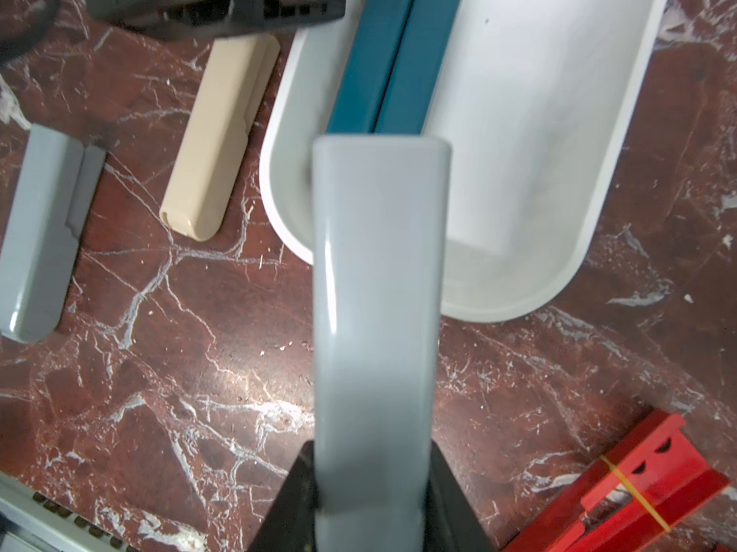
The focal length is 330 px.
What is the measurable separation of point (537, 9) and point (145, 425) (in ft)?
1.273

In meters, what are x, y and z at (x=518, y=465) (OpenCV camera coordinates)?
(0.098, 0.115, 0.217)

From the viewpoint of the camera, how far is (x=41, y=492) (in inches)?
10.03

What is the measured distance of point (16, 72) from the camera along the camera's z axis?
0.263 meters

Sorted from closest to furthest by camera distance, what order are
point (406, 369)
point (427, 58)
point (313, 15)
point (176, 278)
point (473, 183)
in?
1. point (406, 369)
2. point (313, 15)
3. point (427, 58)
4. point (473, 183)
5. point (176, 278)

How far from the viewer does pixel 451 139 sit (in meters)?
0.220

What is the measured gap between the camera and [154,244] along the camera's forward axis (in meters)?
0.248

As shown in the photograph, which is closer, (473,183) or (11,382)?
(473,183)

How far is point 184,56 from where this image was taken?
24.8 cm

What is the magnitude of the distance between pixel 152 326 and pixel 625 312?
328 millimetres

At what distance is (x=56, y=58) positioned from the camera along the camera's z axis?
259 millimetres

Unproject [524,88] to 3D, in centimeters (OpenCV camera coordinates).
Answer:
(10.3, -11.6, 21.6)

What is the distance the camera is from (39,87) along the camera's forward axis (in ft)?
0.855

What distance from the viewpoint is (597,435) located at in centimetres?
21.2

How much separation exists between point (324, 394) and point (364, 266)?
2.7 centimetres

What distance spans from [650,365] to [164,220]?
1.079 ft

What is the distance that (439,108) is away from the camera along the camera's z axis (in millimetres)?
222

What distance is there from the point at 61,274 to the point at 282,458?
208 millimetres

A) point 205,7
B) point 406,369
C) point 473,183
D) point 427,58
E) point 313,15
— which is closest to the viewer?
point 406,369

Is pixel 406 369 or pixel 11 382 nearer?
pixel 406 369

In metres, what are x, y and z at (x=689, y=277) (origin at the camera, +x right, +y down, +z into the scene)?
(0.201, 0.001, 0.207)

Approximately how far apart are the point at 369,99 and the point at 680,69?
20.1 cm

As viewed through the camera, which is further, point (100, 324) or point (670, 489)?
point (100, 324)
